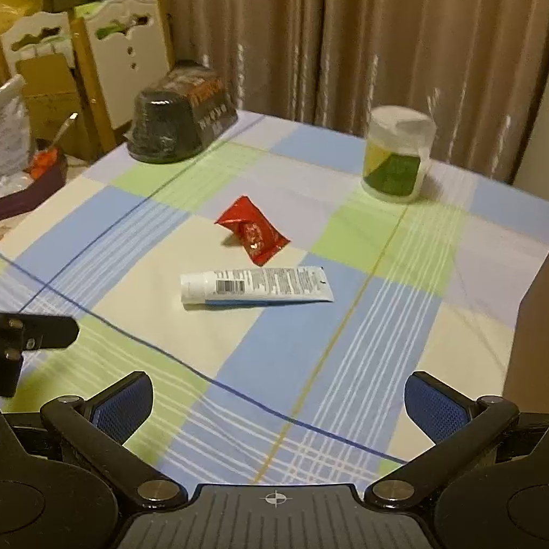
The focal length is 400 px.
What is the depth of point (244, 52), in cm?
140.6
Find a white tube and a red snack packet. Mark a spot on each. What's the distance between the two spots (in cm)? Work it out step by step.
White tube: pixel (256, 286), depth ≈ 35.5 cm
Red snack packet: pixel (254, 231), depth ≈ 39.7 cm
Offset in the image plane ≈ 5.4 cm
Depth offset = 39.7 − 35.5 = 4.2 cm
Distance = √(offset in the image plane² + depth offset²) = √(5.4² + 4.2²) = 6.8 cm
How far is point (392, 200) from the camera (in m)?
0.471
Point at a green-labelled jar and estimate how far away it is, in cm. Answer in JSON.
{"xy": [397, 154], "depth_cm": 43.1}
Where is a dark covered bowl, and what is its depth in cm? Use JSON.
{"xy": [177, 122], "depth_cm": 51.0}
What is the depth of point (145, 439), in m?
0.268
